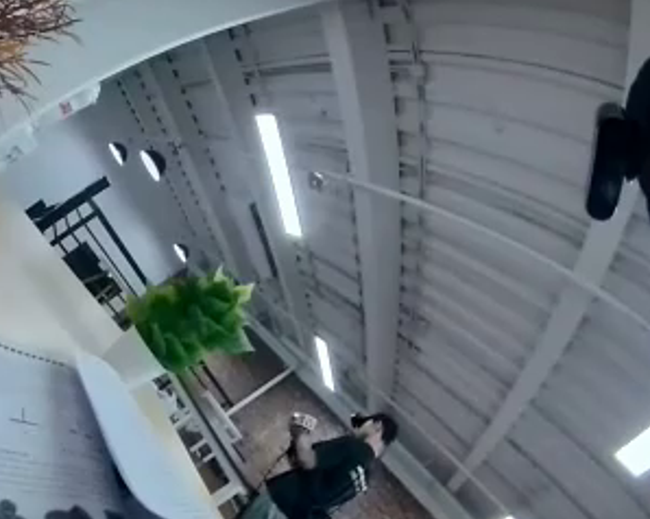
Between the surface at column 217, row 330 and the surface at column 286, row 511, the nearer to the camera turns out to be the surface at column 217, row 330.
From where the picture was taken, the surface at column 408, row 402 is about 4.1 meters away.
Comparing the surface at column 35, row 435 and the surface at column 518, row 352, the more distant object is the surface at column 518, row 352.
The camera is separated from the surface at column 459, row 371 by 3.2 meters.
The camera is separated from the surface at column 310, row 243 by 4.2 meters.
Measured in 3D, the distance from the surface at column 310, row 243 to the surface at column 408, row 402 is 2.4 meters.
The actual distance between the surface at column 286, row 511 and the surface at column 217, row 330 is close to 1.2 meters.
